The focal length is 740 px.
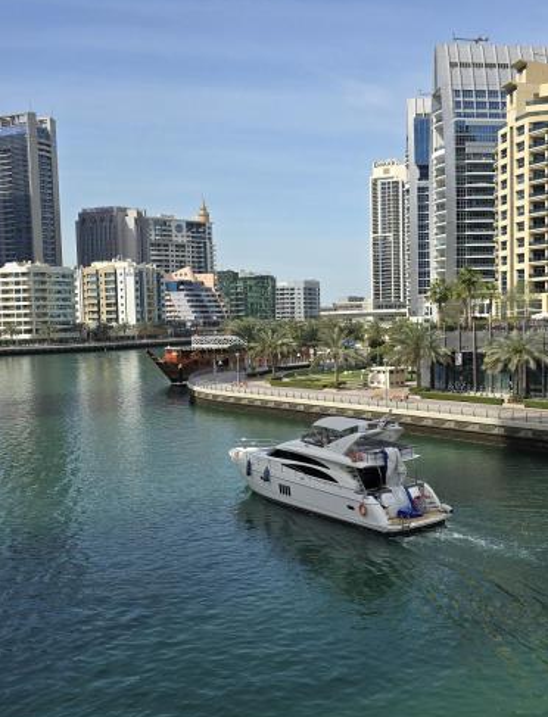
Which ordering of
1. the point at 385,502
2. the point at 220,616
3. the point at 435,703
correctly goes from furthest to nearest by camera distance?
1. the point at 385,502
2. the point at 220,616
3. the point at 435,703

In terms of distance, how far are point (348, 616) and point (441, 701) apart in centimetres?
861

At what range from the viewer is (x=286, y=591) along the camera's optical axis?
121ft

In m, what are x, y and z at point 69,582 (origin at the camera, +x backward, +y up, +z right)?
(-39.19, -11.49, -10.37)

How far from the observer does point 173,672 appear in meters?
28.6

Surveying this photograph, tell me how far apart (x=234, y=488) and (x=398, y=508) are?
18.4m

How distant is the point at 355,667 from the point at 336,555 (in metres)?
13.9

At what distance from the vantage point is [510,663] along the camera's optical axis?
27214 mm

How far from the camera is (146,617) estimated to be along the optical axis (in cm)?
3383

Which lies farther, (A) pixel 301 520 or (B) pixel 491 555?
(A) pixel 301 520

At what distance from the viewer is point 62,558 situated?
43.2 metres

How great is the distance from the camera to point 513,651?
28.1 metres

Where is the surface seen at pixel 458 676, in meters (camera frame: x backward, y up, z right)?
(-26.54, -11.54, 6.73)

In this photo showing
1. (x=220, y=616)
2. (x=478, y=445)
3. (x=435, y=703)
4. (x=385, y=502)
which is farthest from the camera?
(x=478, y=445)

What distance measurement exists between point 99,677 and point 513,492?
33986mm

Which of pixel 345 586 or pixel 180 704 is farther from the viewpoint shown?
pixel 345 586

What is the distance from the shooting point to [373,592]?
118 ft

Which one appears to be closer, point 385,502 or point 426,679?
point 426,679

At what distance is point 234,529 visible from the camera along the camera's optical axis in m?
47.9

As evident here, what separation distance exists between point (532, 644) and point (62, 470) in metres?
50.1

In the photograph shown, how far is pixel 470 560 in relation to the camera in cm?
3887

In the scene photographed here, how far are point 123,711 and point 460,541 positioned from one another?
2286cm

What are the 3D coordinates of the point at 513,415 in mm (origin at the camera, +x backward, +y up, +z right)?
(-73004, -5817, 24208)
